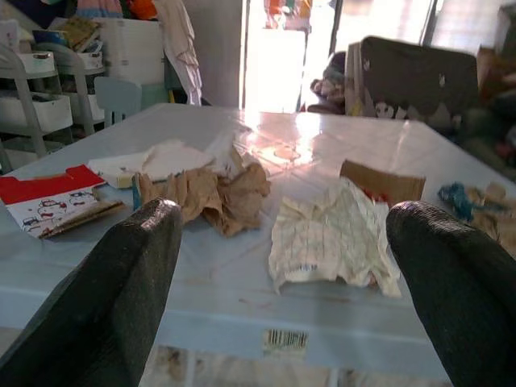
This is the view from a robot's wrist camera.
Tell me how wide the barcode sticker is. In cm, please. Number only.

1.9

Which one is farther, camera-wise: the brown paper at (398, 189) or the white paper at (328, 238)?

brown paper

In the real world, how long is the barcode sticker (cm)? Number only.

2.9

What distance is the barcode sticker from the camera at (cm)? Number only.

22.4

